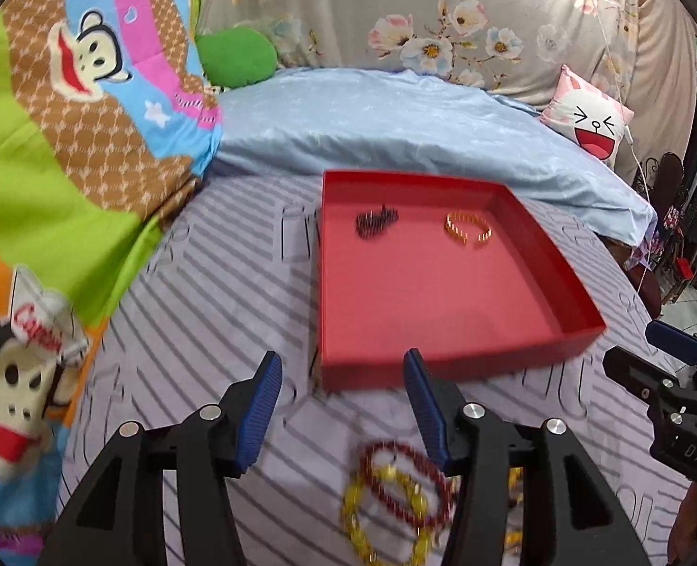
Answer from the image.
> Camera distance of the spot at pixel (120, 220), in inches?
It's 10.1 inches away.
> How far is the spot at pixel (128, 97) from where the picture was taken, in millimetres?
Roughly 281 millimetres.
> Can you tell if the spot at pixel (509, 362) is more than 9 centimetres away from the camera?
yes
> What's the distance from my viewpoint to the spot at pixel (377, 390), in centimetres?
19.4 centimetres from the camera.
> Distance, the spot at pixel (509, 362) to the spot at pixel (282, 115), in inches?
They're about 21.9 inches apart.
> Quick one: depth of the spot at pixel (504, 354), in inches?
The depth is 6.6 inches.
